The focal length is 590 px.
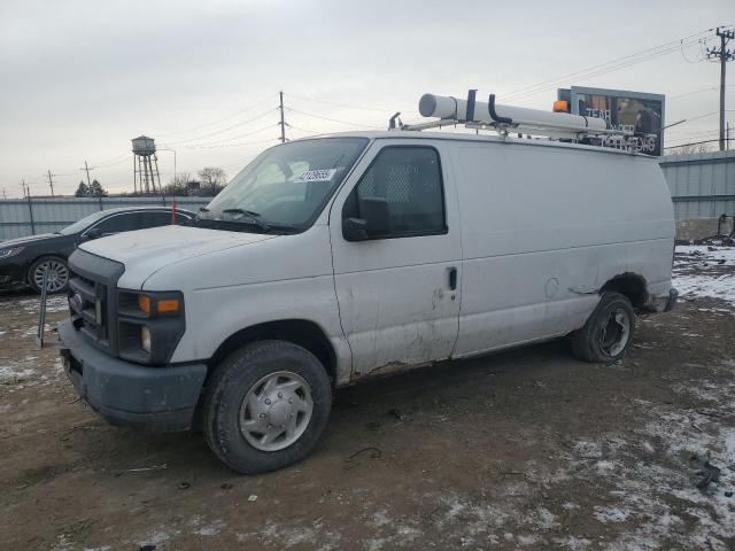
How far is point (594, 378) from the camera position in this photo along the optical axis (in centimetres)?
552

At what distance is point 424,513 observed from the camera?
3205 mm

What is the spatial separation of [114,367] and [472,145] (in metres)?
3.07

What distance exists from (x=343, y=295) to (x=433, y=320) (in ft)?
2.71

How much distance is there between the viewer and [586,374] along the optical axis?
18.4 ft

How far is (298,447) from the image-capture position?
3.75 m

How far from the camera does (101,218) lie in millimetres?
10984

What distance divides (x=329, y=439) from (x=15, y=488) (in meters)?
1.97

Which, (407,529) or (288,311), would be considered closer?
(407,529)

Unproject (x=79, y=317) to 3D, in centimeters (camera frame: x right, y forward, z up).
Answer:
(-195, 399, -28)

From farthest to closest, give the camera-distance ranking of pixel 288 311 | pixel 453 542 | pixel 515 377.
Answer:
pixel 515 377 > pixel 288 311 > pixel 453 542

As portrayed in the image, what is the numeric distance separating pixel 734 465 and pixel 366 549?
2498mm

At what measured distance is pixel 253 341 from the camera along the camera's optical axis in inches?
144

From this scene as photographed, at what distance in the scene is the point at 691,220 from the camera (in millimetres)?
19812

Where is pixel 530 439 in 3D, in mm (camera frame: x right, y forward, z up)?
(1156, 4180, -1164)

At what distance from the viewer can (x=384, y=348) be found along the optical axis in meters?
4.11

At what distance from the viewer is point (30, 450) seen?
13.4 ft

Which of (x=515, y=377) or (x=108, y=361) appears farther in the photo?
(x=515, y=377)

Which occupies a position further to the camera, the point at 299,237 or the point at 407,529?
the point at 299,237

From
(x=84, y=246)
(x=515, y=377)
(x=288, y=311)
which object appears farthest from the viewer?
(x=515, y=377)

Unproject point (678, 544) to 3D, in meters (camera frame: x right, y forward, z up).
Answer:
(1.55, 2.93, -1.34)

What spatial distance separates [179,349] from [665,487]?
9.69 feet

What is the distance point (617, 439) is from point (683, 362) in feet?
7.88
